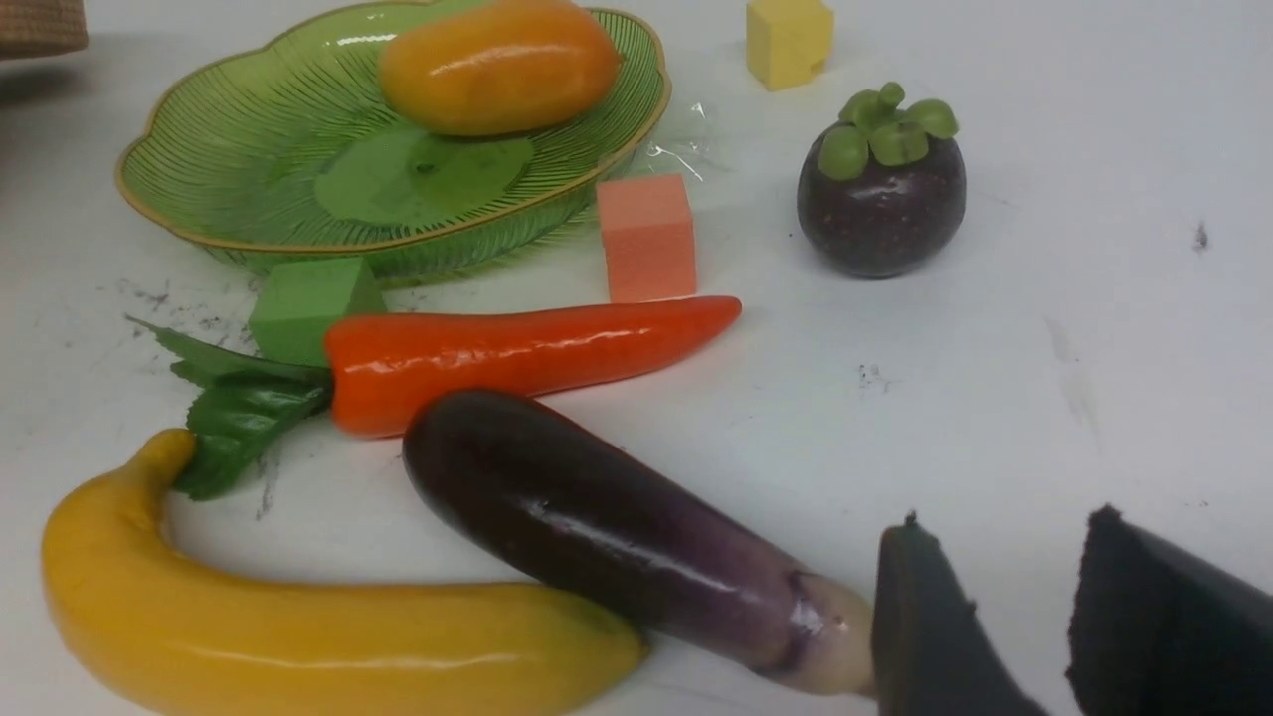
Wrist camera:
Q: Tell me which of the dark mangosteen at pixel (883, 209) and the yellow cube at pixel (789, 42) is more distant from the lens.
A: The yellow cube
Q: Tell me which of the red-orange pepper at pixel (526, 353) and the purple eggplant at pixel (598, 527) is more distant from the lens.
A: The red-orange pepper
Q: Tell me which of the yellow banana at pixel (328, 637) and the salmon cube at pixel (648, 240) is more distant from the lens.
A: The salmon cube
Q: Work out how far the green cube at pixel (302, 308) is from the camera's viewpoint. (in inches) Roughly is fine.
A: 13 in
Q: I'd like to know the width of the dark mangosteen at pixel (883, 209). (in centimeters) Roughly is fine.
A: 6 cm
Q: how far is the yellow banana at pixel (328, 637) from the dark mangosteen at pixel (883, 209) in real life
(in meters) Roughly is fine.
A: 0.23 m
